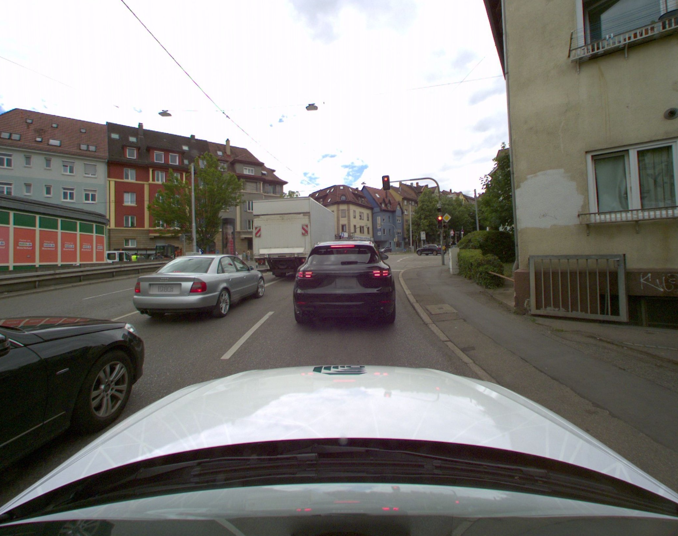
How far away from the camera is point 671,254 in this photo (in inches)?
205

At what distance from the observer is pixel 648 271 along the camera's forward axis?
531 cm

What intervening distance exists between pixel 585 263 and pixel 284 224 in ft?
33.8

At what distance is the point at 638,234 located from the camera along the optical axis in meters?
5.41

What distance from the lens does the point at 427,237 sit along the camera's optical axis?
64544 millimetres

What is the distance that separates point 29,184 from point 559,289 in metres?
52.9

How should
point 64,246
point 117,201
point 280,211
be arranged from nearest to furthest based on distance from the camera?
point 280,211 → point 64,246 → point 117,201

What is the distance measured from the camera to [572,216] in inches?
231

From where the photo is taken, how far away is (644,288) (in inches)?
210

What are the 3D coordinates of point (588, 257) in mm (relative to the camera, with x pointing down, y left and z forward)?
(-186, -4368, 5642)

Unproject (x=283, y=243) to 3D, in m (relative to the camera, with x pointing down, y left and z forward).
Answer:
(-1.06, 2.38, 13.38)

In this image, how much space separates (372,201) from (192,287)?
74.7 meters

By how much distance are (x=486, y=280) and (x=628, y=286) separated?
3368 mm

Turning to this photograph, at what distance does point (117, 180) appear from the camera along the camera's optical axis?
42.4m

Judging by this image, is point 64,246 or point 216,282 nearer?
point 216,282

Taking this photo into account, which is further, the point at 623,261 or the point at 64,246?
the point at 64,246

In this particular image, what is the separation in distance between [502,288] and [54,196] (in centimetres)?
5064

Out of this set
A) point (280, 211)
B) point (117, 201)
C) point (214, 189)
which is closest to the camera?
point (280, 211)

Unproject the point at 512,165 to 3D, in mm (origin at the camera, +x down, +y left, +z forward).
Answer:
(-2059, -3507, 6348)

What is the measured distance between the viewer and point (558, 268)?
597 cm

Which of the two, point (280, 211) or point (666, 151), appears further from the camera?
point (280, 211)

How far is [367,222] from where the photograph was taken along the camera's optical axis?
2569 inches

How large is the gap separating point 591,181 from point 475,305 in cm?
314
